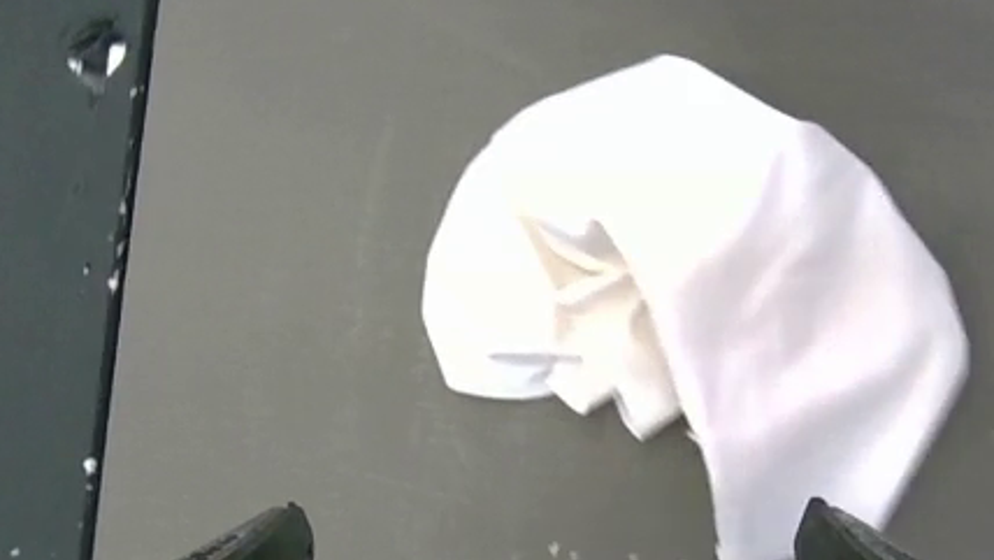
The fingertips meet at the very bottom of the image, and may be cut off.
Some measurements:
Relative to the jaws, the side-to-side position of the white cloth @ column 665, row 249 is 23mm to the right.
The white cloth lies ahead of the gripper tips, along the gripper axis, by 71mm.
